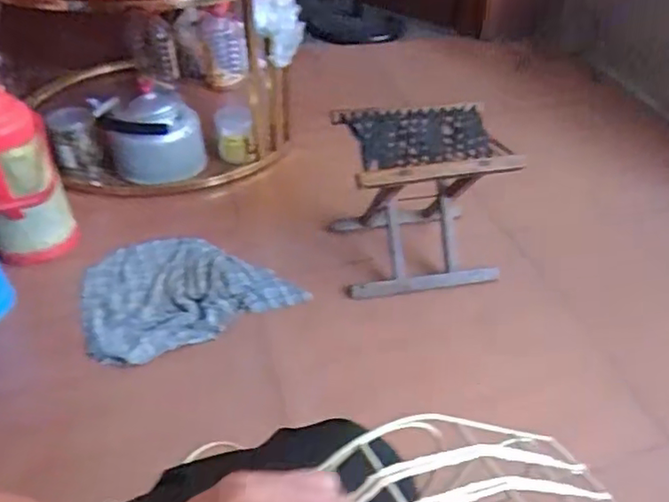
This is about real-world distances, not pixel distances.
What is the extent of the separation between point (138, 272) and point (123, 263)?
37mm

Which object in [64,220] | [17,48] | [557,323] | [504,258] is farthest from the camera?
[17,48]

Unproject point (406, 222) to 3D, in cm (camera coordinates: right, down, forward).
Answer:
(17.2, -6.5, 136.6)

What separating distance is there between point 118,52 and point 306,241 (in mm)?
889

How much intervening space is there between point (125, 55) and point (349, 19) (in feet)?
2.394

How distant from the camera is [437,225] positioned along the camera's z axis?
1.351 m

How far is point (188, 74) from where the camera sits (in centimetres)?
187.2

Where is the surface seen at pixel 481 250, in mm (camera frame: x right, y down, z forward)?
(366, -1, 1437)

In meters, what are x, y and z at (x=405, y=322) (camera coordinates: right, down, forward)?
(0.146, 0.142, 1.172)

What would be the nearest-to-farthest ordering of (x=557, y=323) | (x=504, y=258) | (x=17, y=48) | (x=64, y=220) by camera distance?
(x=557, y=323)
(x=64, y=220)
(x=504, y=258)
(x=17, y=48)

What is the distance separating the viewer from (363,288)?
3.848ft

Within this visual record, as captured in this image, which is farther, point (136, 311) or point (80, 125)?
point (80, 125)

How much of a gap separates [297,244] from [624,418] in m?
0.756

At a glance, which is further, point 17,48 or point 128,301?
point 17,48

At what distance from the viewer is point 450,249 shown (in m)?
1.384

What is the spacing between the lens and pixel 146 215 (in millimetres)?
1419

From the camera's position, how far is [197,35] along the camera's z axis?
1759 millimetres

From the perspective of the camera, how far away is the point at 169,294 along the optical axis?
118.7 cm

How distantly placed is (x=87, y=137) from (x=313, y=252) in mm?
577

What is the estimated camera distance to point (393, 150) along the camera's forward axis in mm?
1113

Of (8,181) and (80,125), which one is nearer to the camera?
(8,181)

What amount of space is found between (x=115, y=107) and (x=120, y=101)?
0.089 feet

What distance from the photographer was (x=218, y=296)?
1.176m
